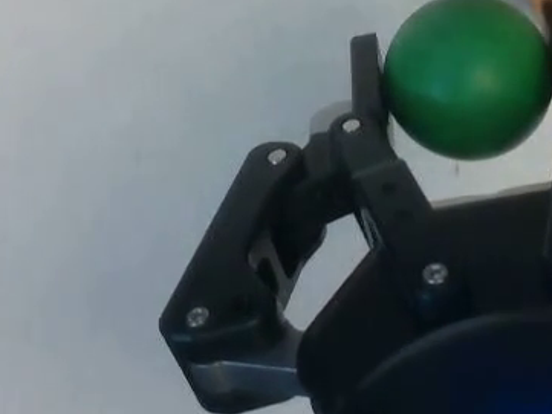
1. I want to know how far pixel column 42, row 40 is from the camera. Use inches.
around 16.4 in
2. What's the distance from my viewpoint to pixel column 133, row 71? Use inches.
around 16.5 in
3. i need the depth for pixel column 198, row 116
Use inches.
around 16.8 in
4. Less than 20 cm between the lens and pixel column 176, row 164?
no
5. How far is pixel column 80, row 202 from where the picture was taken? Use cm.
around 46.6 cm
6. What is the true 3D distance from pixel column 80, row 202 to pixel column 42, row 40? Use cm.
around 8.6 cm
